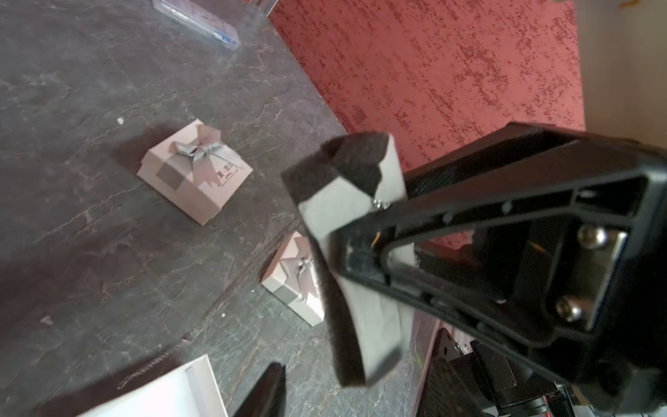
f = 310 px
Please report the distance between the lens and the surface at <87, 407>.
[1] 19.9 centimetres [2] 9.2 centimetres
1
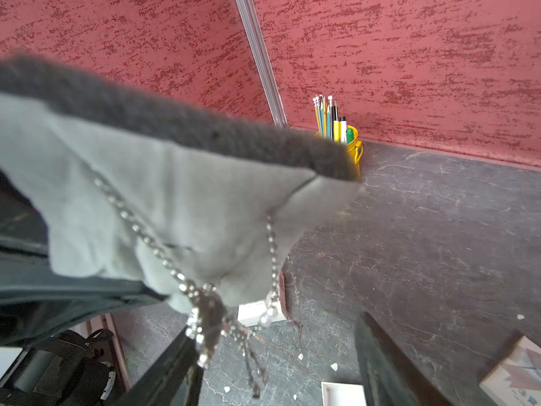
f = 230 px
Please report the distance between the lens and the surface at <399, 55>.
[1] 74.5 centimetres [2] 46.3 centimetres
2
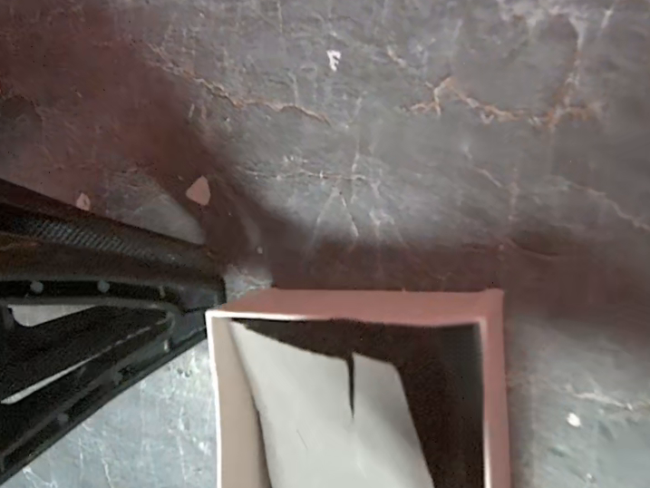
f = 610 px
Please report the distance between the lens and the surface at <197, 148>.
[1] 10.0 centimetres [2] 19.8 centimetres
2
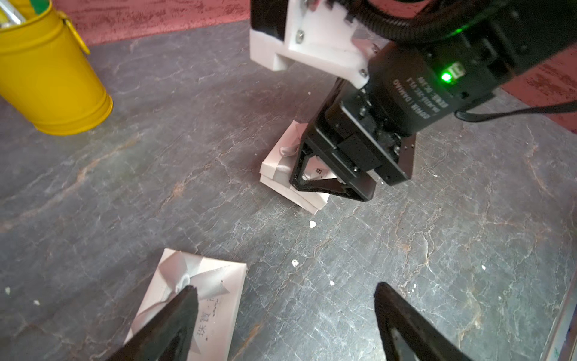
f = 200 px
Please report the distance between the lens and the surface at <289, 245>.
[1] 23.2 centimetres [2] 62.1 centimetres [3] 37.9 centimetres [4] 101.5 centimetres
1
